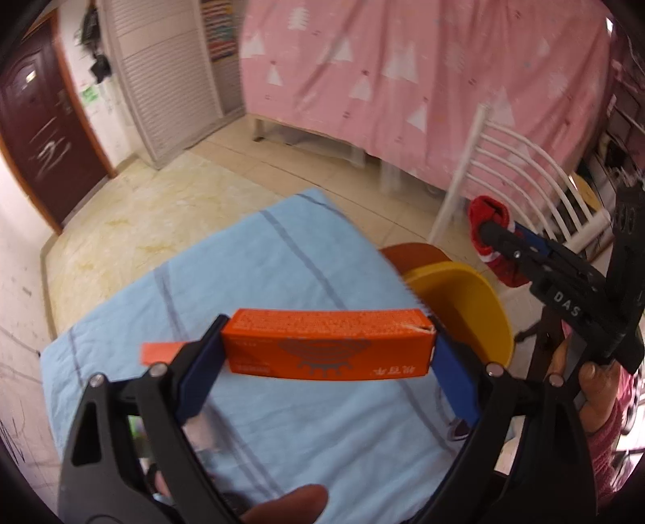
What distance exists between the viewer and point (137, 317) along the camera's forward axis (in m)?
0.235

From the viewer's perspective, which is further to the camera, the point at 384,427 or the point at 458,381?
the point at 384,427

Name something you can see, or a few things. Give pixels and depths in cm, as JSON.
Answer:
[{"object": "yellow bin", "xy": [463, 310], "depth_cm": 45.2}, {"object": "orange box", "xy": [326, 342], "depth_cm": 9.5}, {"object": "blue tablecloth", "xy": [250, 273], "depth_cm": 27.2}, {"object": "floor", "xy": [132, 225], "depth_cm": 132.8}]

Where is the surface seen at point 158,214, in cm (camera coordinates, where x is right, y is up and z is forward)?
(-112.3, 26.8, 137.1)

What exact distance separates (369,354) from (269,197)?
142.2 cm

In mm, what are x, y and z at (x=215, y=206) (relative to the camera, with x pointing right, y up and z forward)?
(-675, 291, 1389)

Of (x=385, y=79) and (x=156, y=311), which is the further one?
(x=385, y=79)

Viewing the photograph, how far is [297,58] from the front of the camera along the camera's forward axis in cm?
109.1

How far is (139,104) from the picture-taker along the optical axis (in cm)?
117.6

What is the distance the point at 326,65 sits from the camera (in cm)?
106.9

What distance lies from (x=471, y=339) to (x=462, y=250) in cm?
90.9

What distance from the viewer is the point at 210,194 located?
1.449 m

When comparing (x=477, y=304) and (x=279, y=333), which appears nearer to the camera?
(x=279, y=333)

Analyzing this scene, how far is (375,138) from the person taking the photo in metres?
1.193

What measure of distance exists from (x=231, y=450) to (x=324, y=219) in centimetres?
28.3

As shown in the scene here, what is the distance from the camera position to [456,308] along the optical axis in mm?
471

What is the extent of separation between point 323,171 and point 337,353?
1.559m

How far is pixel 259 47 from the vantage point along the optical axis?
111.2 cm
